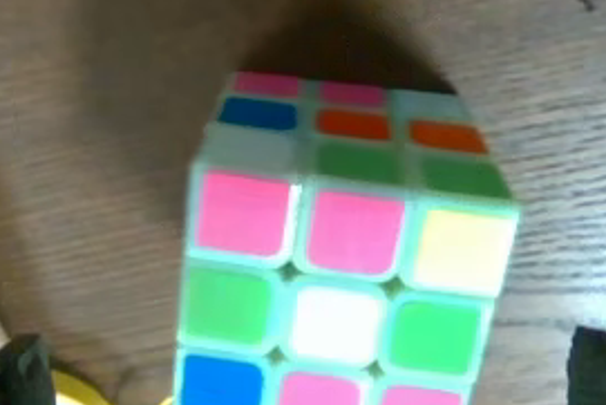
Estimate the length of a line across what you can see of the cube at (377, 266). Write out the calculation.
Actual span: about 5.6 cm
Opposite edges: (186, 242), (501, 283)
Span in the image = sqrt((501 - 186)^2 + (283 - 242)^2) = 318 px
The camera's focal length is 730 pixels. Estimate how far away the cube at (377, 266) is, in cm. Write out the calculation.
Distance from the camera = focal length * actual span / span in the image = 730 * 5.6 / 318 = 12.9 cm
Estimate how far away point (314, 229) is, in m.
0.127
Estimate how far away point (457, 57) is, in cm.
17.1
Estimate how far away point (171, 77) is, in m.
0.177
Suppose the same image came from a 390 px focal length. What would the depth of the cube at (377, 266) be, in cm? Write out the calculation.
Distance from the camera = focal length * actual span / span in the image = 390 * 5.6 / 318 = 6.9 cm
